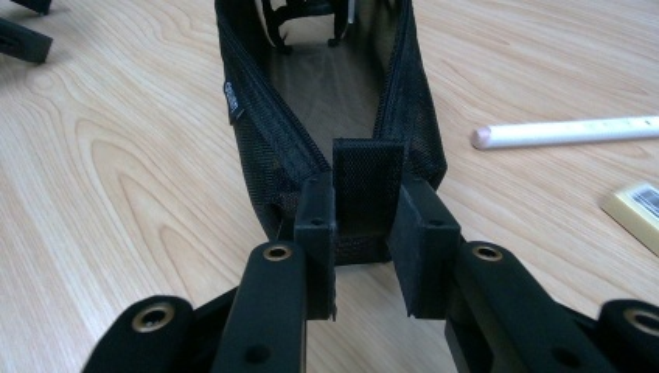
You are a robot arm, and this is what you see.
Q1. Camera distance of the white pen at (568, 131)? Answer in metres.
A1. 0.193

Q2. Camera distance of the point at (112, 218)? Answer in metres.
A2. 0.175

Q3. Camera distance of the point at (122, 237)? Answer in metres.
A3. 0.168

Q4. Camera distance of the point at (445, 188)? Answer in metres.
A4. 0.182

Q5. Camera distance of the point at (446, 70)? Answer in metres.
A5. 0.250

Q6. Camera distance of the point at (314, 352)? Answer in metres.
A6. 0.133

